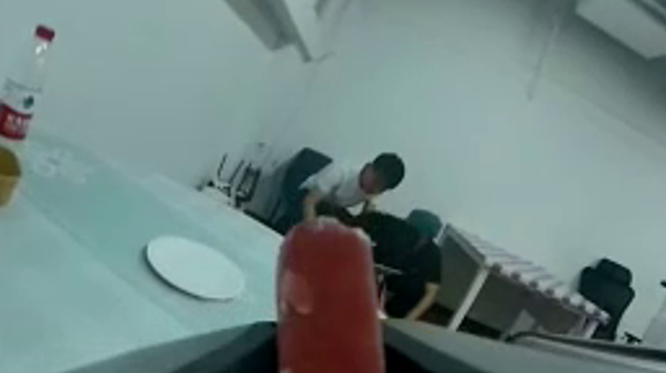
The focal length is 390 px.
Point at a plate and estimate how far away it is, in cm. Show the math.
Position in the image: (195, 268)
Edges: (146, 244), (246, 294)
Size in the image = sqrt((246 - 146)**2 + (294 - 244)**2) = 112 px
Physical size ~ 16.5 cm
Depth = focal length * physical size / size in the image = 390 * 16.5 / 112 = 57.5 cm
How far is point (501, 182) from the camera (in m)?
2.99
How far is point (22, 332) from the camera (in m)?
0.29
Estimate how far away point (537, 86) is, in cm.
299.3
